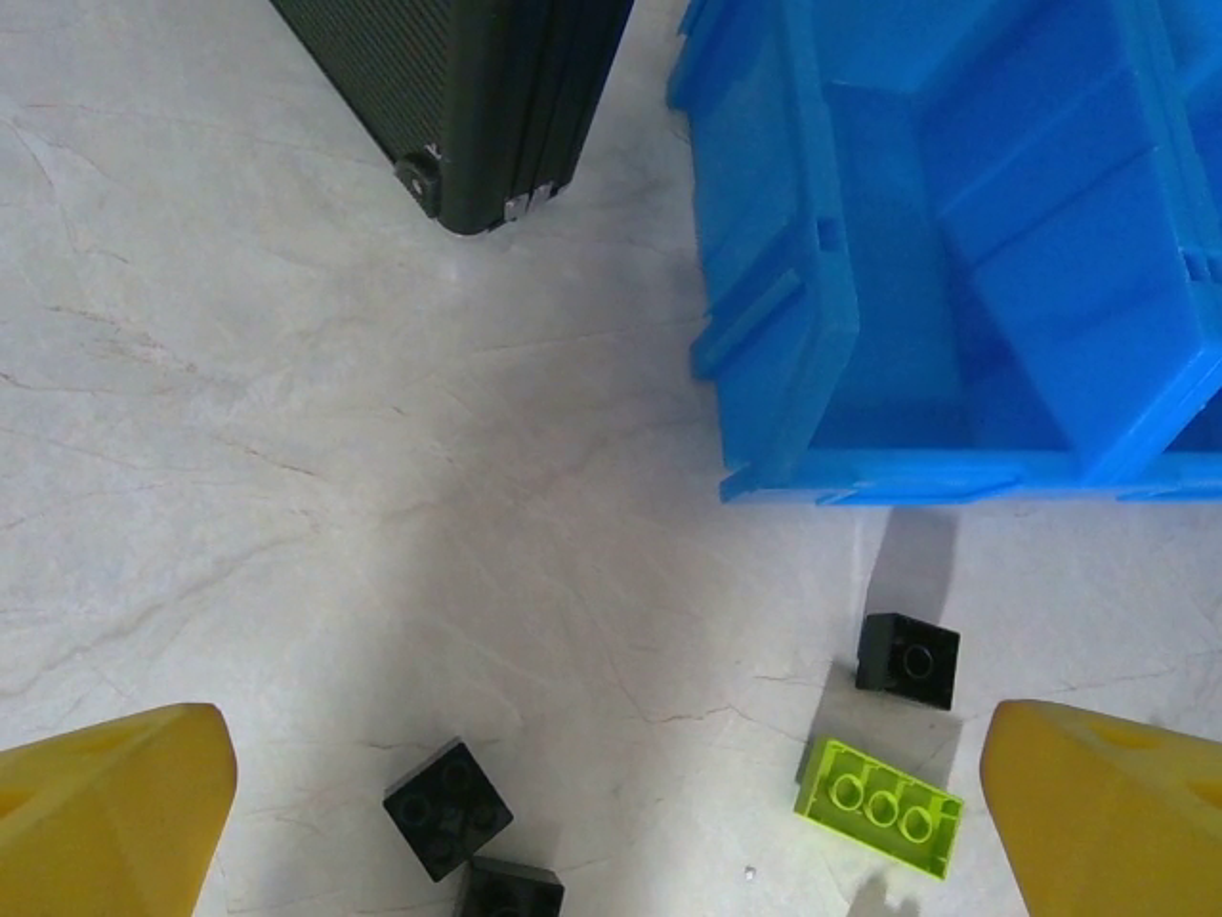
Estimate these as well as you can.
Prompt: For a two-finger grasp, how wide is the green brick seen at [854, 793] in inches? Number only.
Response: 1.2

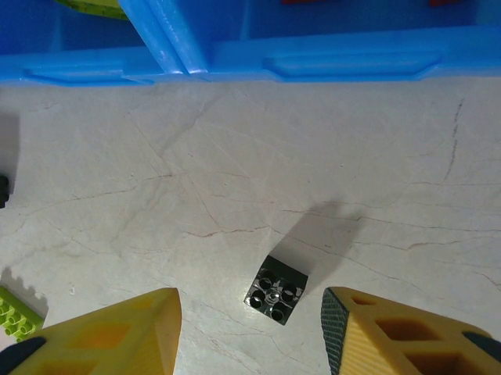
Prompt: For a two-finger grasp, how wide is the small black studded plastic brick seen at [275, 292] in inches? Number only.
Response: 1.2

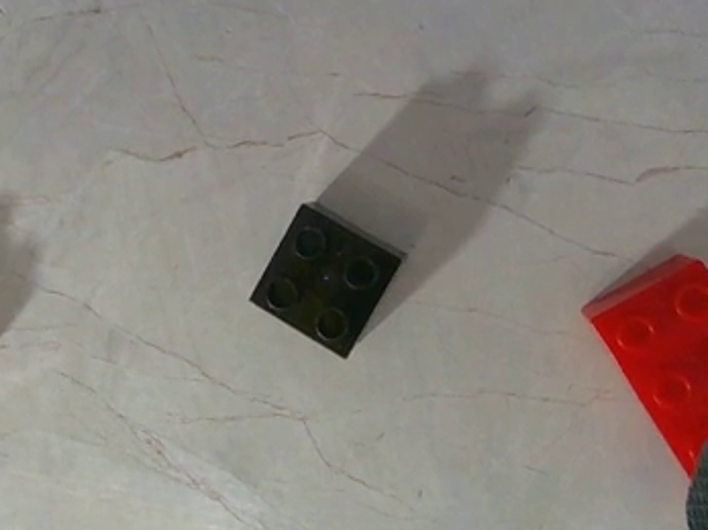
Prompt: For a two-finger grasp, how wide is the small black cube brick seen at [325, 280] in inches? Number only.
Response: 1.2

